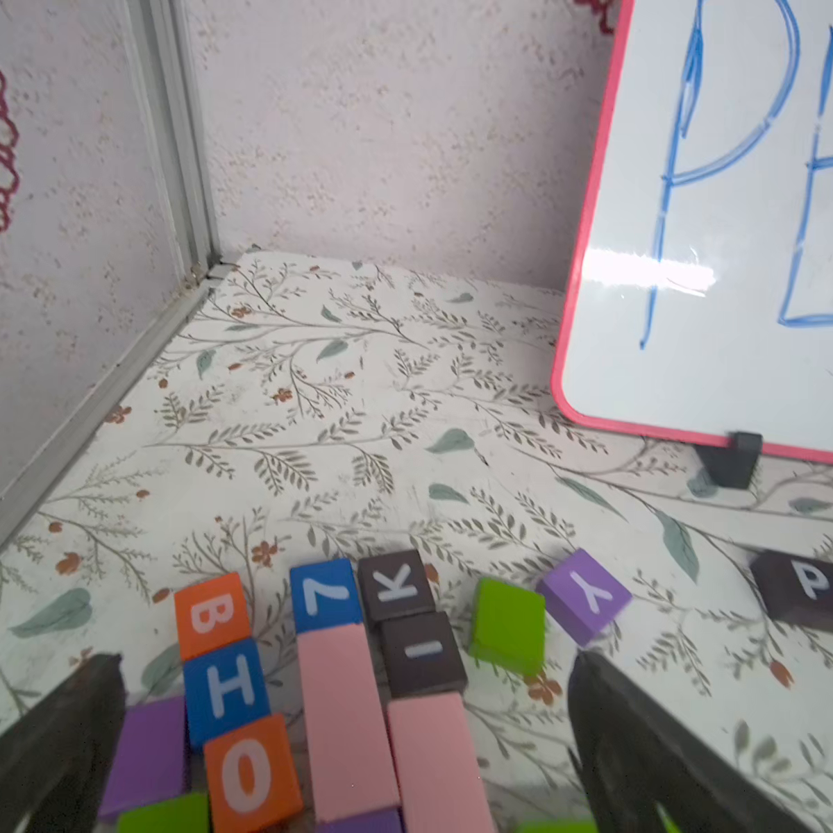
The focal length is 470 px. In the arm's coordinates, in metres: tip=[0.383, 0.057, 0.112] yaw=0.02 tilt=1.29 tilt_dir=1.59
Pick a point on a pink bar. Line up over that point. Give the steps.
Pink bar: at (351, 765)
Going straight down, the gripper lands at: (358, 789)
Error right in the picture ≈ -0.002 m
Error up in the picture ≈ 0.007 m
Picture right, in the arm's axes = (cos(yaw), sin(yaw)) = (cos(0.02), sin(0.02)) = (1.000, 0.020)
Picture up, in the arm's axes = (-sin(yaw), cos(yaw)) = (-0.020, 1.000)
Move = error right × picture right + error up × picture up = -0.002 × (1.000, 0.020) + 0.007 × (-0.020, 1.000) = (-0.002, 0.007) m
Goal = tip + move = (0.383, 0.057) + (-0.002, 0.007) = (0.381, 0.064) m
Distance to move = √((-0.002)² + 0.007²) = 0.007 m
Lined up before moving (within 0.02 m)? 0.007 < 0.02, so yes
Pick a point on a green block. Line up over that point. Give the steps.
Green block: at (509, 609)
Going straight down, the gripper lands at: (358, 789)
Error right in the picture ≈ 0.067 m
Error up in the picture ≈ 0.062 m
Picture right, in the arm's axes = (cos(yaw), sin(yaw)) = (cos(0.02), sin(0.02)) = (1.000, 0.020)
Picture up, in the arm's axes = (-sin(yaw), cos(yaw)) = (-0.020, 1.000)
Move = error right × picture right + error up × picture up = 0.067 × (1.000, 0.020) + 0.062 × (-0.020, 1.000) = (0.066, 0.063) m
Goal = tip + move = (0.383, 0.057) + (0.066, 0.063) = (0.449, 0.120) m
Distance to move = √(0.066² + 0.063²) = 0.091 m
Lined up before moving (within 0.02 m)? 0.091 ≥ 0.02, so no
